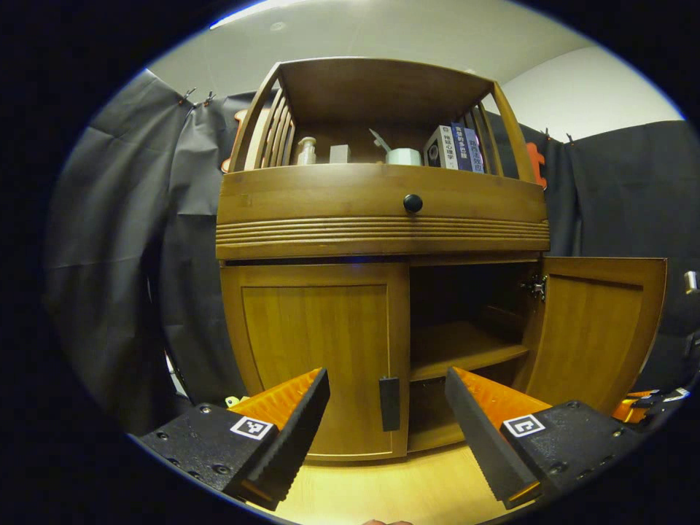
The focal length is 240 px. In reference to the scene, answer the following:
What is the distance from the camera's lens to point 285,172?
0.290 m

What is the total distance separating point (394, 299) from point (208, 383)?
0.787m

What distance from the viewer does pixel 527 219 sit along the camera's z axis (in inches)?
11.76

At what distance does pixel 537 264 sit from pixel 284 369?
0.482m

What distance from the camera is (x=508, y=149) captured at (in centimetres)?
67.6

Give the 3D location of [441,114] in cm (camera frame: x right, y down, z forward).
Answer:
(27.4, -55.6, 57.7)

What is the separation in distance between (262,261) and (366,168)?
7.86 inches

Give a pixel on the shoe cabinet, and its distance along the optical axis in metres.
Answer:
(380,219), 0.292 metres

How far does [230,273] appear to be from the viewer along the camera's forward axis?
11.92 inches

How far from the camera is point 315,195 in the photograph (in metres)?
0.290

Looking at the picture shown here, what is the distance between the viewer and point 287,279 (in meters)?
0.304

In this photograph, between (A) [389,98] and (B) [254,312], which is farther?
(A) [389,98]

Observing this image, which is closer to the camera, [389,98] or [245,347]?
[245,347]

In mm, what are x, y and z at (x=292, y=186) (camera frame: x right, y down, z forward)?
(-79, -113, 289)

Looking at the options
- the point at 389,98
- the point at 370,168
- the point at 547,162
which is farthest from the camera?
the point at 547,162

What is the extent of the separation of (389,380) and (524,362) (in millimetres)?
296

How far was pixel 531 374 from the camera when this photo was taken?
31.0 cm

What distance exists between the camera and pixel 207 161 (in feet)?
2.090
